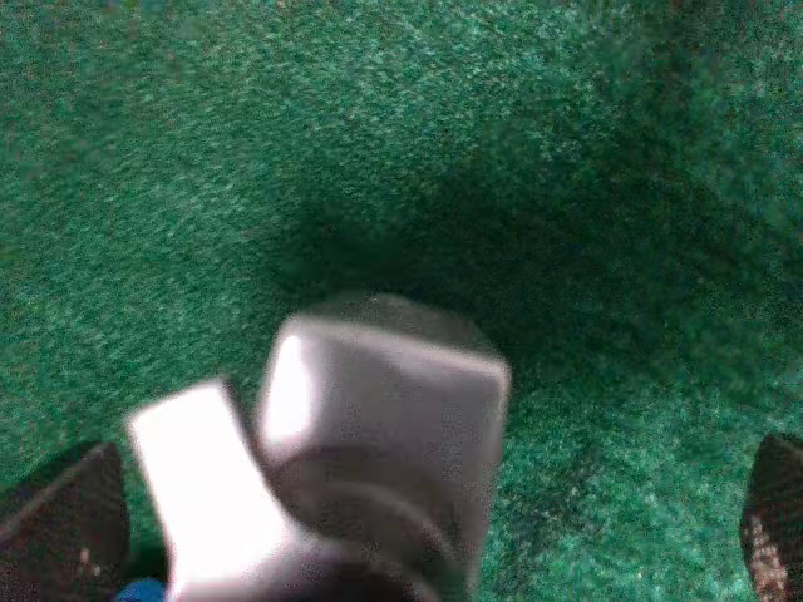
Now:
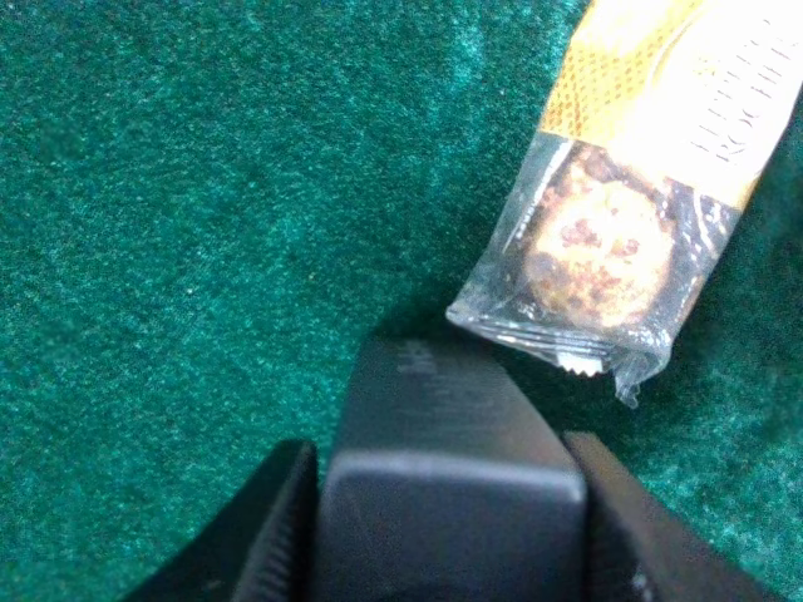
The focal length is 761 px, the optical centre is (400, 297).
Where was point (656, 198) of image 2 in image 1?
out of view
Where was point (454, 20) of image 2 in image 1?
out of view
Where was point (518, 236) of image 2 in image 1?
out of view
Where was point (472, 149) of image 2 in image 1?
out of view
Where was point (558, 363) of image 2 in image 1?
out of view
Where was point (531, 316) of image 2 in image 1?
out of view
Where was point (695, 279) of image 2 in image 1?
out of view
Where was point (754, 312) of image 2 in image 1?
out of view
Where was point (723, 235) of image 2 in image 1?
out of view
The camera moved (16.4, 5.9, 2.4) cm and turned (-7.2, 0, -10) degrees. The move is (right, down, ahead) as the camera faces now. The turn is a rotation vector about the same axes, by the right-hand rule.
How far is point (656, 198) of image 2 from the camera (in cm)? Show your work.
In image 1: out of view, so can't triangulate
Depth by eye ≈ 15.9 cm
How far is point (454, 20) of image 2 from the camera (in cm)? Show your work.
In image 1: out of view, so can't triangulate
Depth by eye ≈ 18.1 cm
